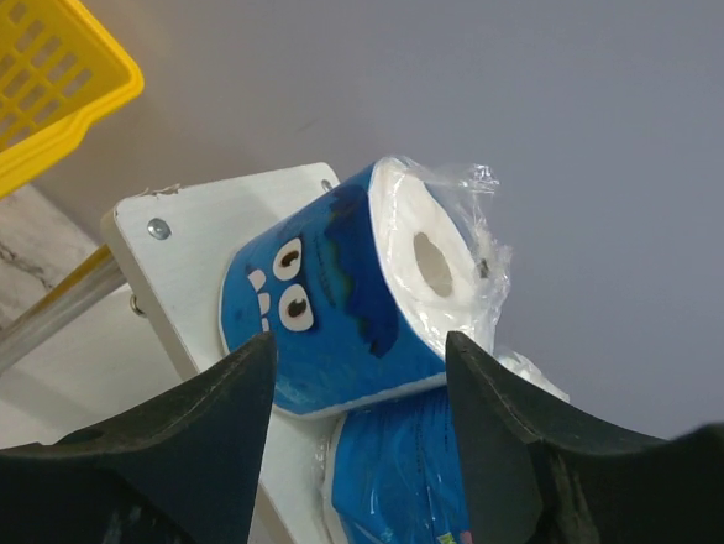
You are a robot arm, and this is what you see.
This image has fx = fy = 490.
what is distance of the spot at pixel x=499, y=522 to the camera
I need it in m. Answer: about 0.084 m
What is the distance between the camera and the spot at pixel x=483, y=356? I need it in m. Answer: about 0.116 m
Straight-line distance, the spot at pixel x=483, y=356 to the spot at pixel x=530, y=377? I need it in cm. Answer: about 13.4 cm
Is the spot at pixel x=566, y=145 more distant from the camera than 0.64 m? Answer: no
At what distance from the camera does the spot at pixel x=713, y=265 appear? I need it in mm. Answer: about 421 mm
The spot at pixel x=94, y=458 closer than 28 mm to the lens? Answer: no
